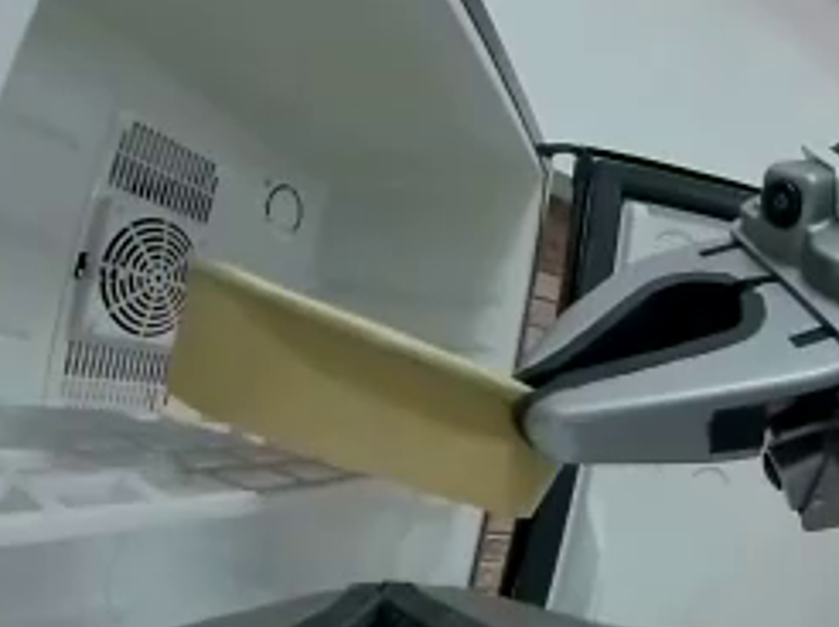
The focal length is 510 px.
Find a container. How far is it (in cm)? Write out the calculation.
Pixel: (332, 390)
Edges: (180, 327), (551, 473)
Apparent size = √((551 - 180)² + (473 - 327)²) = 399 px
Real size ≈ 13.4 cm
Distance from the camera = focal length · real size / apparent size = 510 · 13.4 / 399 = 17.1 cm
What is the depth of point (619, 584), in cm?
34.8
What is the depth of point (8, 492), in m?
0.116
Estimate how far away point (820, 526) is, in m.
0.158
